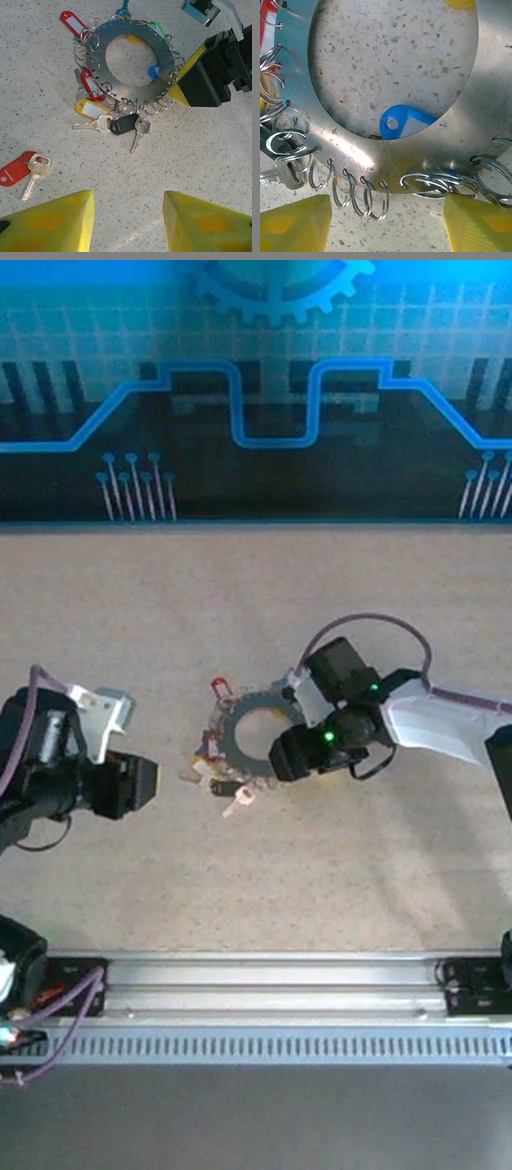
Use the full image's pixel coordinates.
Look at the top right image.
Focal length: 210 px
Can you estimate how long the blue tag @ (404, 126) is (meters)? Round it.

0.03 m

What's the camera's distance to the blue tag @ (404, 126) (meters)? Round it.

0.10 m

